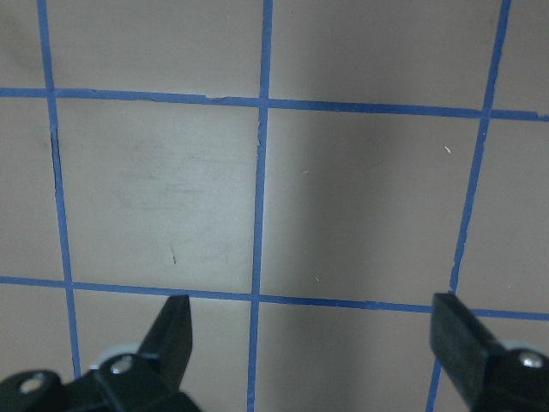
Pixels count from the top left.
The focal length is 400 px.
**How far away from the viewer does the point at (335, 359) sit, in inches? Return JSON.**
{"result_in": 20.5}

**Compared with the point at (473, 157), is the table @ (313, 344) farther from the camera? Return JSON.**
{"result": true}

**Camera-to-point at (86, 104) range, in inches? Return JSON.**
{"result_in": 17.6}

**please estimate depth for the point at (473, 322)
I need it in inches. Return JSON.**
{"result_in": 4.7}

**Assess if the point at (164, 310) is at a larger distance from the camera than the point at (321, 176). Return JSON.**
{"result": false}

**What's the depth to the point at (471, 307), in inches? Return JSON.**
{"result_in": 19.3}

